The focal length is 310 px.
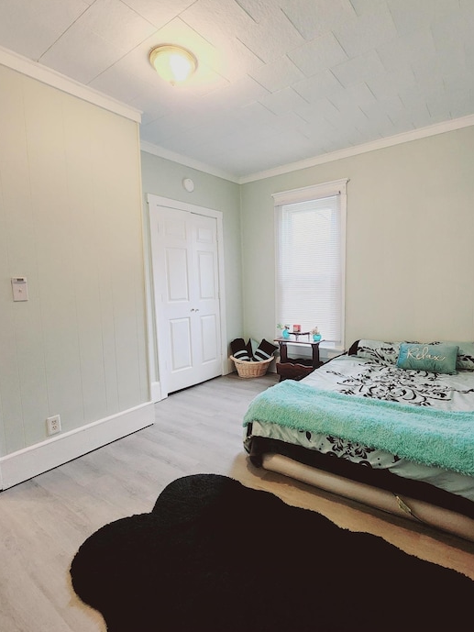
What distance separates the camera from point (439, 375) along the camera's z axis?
8.36 ft

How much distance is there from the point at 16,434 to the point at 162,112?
272cm

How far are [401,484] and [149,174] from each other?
351 cm

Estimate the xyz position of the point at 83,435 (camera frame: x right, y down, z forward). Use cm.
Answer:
(-116, 91, 246)

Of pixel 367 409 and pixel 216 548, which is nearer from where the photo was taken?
pixel 216 548

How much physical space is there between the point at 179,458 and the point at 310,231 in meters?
2.93

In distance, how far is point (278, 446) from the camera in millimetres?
2016

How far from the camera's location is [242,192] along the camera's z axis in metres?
4.45

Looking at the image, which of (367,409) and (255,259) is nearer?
(367,409)

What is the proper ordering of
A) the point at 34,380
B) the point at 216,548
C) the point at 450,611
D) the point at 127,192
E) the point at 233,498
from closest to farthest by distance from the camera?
the point at 450,611 → the point at 216,548 → the point at 233,498 → the point at 34,380 → the point at 127,192

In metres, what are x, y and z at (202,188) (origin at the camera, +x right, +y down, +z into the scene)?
(-0.43, -1.63, 3.94)

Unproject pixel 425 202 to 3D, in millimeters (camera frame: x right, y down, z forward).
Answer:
(1933, -1162, 2974)

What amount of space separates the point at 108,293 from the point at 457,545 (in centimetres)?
275

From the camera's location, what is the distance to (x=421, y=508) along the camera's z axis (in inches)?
59.4

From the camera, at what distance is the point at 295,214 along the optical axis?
12.9 ft

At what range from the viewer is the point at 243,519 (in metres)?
1.67

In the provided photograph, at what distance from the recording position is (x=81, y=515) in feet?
6.01

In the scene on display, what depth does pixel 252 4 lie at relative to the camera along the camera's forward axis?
1.58 meters

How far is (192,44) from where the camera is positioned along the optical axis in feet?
6.16

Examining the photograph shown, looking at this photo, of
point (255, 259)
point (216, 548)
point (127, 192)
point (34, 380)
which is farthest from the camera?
point (255, 259)

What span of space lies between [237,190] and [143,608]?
438 centimetres

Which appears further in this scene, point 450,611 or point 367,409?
point 367,409

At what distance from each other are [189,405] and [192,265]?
5.55 feet
